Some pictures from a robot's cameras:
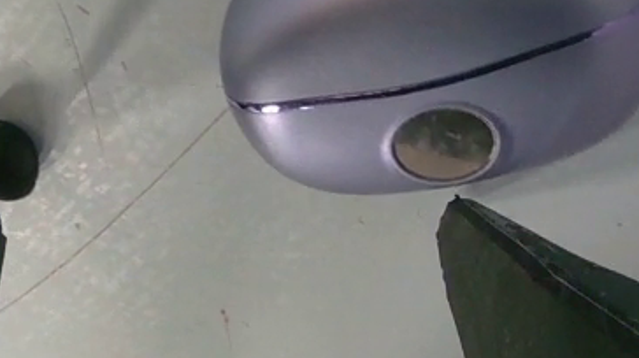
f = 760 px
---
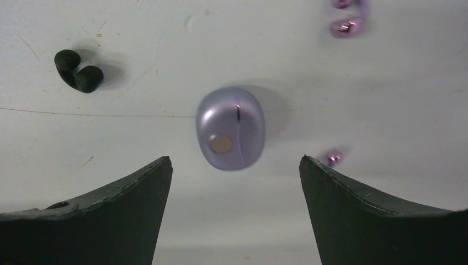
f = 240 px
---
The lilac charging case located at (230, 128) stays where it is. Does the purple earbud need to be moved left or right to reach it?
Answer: left
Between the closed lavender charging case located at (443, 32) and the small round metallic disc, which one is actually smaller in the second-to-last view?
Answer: small round metallic disc
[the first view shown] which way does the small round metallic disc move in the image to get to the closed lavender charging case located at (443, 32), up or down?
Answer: up
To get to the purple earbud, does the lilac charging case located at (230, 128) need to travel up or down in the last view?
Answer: up
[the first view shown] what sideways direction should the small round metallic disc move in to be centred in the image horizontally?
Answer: left
